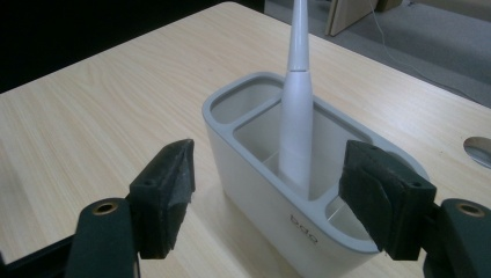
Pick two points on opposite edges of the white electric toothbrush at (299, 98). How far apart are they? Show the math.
Real span ≈ 2.1 cm
Edge pixels: (281, 98), (312, 99)
Span in the image = √((312 - 281)² + (99 - 98)²) = 31 px
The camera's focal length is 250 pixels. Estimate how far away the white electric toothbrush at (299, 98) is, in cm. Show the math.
Distance from the camera = focal length · real span / span in the image = 250 · 2.1 / 31 = 16.9 cm
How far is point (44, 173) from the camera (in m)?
0.29
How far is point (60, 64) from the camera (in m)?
0.53
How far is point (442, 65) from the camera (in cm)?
142.8
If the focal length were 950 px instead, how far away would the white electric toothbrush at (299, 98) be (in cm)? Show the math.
Distance from the camera = focal length · real span / span in the image = 950 · 2.1 / 31 = 64.4 cm
